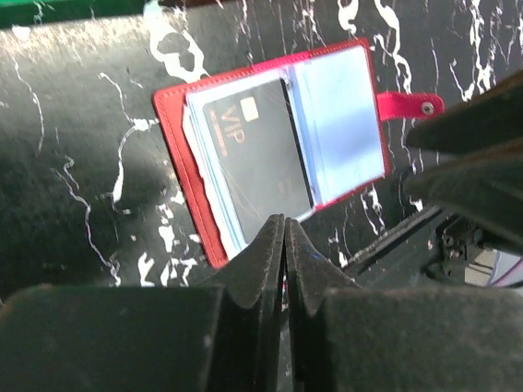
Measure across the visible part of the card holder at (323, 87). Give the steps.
True size ≈ 10.0 cm
Edge pixels: (282, 57), (332, 203)
Size in pixels = √((332 - 282)² + (203 - 57)²) = 154 px
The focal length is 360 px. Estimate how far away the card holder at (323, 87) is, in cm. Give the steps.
Distance from the camera = focal length · true size / size in pixels = 360 · 10.0 / 154 = 23.4 cm
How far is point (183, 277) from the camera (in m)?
0.203
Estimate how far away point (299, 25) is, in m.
0.224
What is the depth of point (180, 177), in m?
0.190
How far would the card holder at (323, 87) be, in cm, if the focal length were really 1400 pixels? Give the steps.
Distance from the camera = focal length · true size / size in pixels = 1400 · 10.0 / 154 = 90.9 cm
